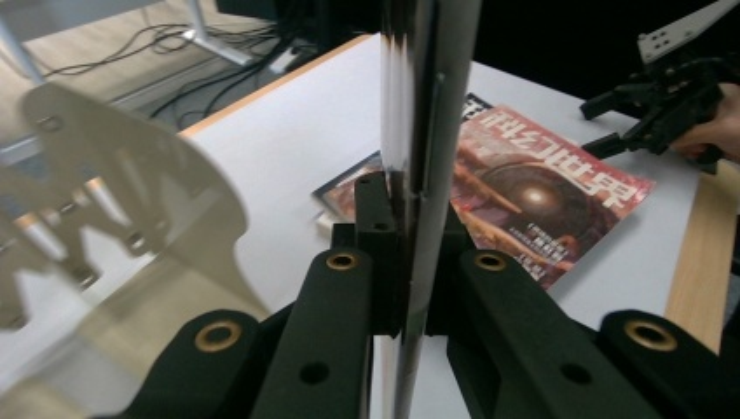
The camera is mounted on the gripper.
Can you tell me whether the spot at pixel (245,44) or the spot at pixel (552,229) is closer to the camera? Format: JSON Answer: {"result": "spot at pixel (552,229)"}
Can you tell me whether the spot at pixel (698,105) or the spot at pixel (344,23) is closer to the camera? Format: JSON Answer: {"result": "spot at pixel (698,105)"}
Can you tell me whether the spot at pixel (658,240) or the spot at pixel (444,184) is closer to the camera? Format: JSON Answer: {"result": "spot at pixel (444,184)"}
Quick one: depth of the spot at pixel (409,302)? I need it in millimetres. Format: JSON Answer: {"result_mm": 77}
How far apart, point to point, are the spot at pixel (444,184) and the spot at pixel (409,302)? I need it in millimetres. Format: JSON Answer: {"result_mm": 28}
